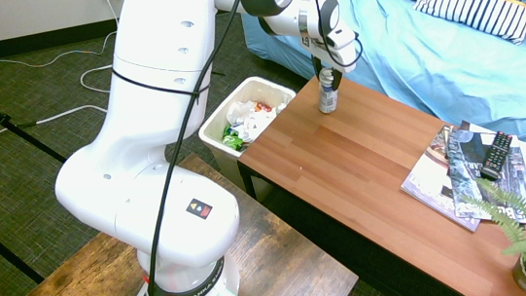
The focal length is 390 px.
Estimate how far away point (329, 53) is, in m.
1.017
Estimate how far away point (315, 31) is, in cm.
86.4
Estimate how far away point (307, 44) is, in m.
1.086
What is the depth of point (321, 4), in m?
0.848
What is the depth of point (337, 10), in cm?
89.0
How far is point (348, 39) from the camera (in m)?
0.960
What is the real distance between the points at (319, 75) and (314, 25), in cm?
30.7
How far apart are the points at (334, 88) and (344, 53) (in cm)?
15.4
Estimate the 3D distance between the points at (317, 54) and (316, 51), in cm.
0.9
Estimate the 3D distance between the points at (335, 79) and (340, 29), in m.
0.153
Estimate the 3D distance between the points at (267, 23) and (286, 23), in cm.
4.3
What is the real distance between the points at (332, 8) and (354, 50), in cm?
16.0
